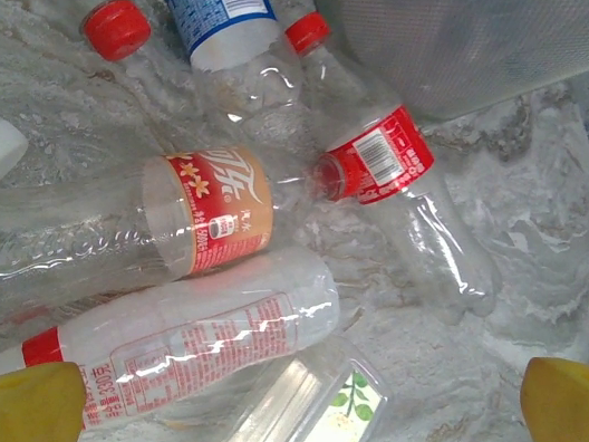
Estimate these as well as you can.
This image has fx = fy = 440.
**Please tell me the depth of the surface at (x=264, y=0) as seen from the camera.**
Roughly 248 mm from the viewpoint.

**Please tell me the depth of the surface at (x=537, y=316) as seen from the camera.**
Roughly 444 mm from the viewpoint.

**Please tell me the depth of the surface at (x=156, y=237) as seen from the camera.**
Roughly 195 mm from the viewpoint.

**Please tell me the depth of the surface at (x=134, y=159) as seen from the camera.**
Roughly 250 mm from the viewpoint.

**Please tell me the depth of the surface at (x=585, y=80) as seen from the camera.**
Roughly 643 mm from the viewpoint.

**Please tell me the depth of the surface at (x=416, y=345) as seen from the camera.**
Roughly 345 mm from the viewpoint.

